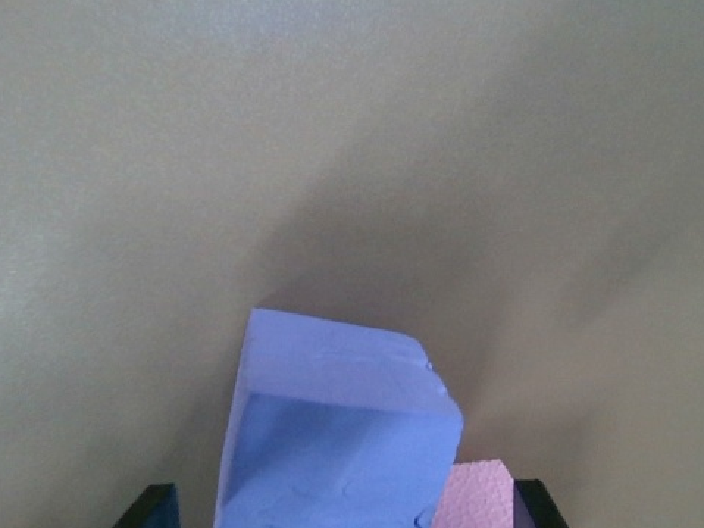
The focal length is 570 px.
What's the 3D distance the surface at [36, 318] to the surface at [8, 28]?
9 cm
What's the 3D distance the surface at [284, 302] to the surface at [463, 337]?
7 cm
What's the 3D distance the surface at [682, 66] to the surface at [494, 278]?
10 cm
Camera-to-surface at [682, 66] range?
19 cm
